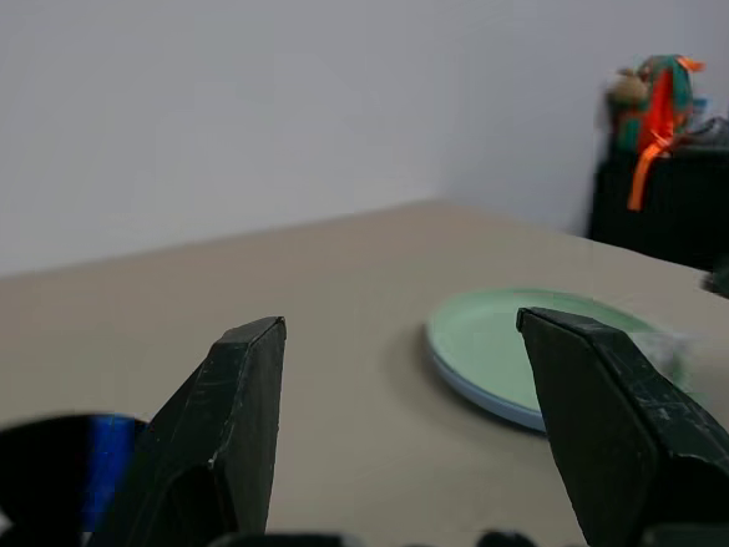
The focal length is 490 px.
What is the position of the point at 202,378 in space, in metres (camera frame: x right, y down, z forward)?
(-0.023, 0.015, 0.071)

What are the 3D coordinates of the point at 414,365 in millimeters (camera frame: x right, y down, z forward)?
(40, 74, 395)

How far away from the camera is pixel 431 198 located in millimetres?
902

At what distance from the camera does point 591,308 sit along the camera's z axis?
456 millimetres

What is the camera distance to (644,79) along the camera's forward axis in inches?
42.31

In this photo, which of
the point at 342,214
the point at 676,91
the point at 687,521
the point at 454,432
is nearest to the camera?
the point at 687,521

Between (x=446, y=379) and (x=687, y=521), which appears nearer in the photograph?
(x=687, y=521)

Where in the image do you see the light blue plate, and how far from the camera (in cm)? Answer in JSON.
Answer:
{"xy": [479, 386], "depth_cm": 33.4}

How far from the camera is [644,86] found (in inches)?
42.44

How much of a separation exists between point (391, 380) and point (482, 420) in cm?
7.5

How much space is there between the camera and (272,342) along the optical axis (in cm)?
9.0

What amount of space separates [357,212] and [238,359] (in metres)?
0.761

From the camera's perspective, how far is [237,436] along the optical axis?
64 millimetres

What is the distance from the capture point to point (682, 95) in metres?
1.063

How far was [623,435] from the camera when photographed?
0.221ft

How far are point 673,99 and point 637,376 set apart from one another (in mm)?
1232

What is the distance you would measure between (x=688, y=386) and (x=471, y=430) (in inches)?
7.24
